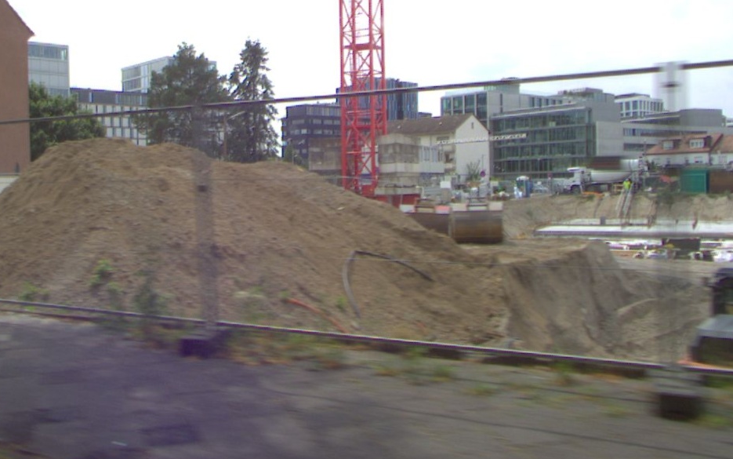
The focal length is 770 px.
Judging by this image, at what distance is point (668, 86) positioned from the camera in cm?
494

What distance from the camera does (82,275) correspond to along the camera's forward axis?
12.3m

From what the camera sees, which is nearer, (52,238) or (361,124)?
(52,238)

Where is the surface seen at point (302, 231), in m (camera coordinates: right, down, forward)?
(-1.41, 0.04, 16.74)

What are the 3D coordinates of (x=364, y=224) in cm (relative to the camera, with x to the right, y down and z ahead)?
(-8, -14, 1912)

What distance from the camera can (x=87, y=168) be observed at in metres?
14.7

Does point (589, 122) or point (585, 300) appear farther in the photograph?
point (585, 300)

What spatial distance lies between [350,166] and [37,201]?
32.8m

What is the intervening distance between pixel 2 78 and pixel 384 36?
21.9m

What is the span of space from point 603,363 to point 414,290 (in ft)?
18.4

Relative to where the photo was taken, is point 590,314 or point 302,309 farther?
point 590,314

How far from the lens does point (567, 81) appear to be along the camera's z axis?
5.12 meters

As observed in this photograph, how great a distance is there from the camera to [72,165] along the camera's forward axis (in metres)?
14.7

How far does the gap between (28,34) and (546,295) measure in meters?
29.1

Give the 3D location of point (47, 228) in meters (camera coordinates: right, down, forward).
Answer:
(-5.91, 0.00, 13.57)

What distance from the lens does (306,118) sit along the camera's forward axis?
599cm

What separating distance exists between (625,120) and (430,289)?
12.3 m

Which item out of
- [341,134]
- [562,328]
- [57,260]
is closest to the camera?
[57,260]

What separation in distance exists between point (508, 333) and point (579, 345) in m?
4.34

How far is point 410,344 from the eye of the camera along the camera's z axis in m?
14.8

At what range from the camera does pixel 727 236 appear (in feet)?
207

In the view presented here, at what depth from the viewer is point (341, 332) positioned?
13911 mm

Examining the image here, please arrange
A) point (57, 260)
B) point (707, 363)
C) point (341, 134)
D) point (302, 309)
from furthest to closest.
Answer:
point (341, 134) → point (302, 309) → point (57, 260) → point (707, 363)
